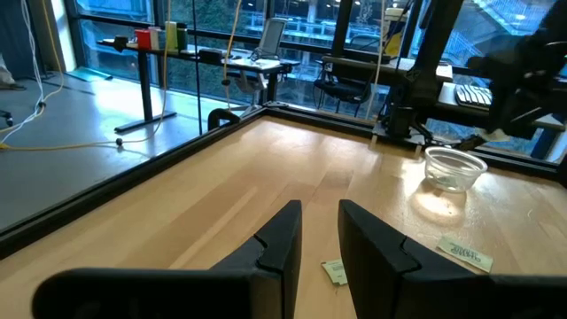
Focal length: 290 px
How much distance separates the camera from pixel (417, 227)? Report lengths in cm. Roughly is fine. 41
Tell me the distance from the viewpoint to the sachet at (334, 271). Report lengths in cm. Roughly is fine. 31
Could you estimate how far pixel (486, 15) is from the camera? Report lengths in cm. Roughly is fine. 224
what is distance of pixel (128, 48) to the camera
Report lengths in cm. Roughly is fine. 208
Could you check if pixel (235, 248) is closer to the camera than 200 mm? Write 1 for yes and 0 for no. 0
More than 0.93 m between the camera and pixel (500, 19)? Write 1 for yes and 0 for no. 1
